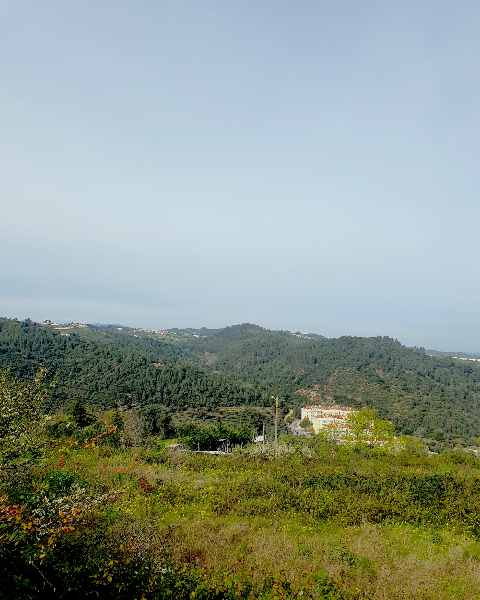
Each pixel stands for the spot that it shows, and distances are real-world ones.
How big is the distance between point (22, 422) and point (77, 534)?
3099 mm

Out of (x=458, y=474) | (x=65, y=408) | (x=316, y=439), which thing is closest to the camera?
(x=458, y=474)

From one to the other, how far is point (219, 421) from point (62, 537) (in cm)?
4092

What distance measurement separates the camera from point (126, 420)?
26613 mm

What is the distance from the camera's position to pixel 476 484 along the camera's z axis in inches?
484

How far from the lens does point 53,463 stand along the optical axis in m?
8.77

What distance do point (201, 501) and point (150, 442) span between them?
11.3 metres

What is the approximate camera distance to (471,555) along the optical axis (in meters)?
6.37

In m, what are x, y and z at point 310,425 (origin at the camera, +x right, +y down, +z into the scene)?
(15.48, 27.87, 56.14)

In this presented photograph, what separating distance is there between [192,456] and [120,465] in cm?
550

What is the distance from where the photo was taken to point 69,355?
58727mm

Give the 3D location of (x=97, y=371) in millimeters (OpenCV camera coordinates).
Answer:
(-29270, 15011, 52745)

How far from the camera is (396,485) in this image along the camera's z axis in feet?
38.2

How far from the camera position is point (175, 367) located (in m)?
72.7

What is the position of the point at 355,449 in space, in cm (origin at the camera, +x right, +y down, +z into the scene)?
(961, 1251, 2118)

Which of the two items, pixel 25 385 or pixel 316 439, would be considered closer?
pixel 25 385

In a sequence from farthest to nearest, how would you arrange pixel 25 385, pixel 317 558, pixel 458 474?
pixel 458 474, pixel 317 558, pixel 25 385

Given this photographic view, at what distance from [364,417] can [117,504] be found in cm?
2459

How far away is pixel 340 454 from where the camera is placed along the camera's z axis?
18986 mm

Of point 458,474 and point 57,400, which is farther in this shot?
point 57,400

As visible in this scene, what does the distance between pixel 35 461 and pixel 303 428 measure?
2397 inches

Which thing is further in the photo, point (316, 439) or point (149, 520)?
point (316, 439)

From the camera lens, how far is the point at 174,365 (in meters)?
78.2
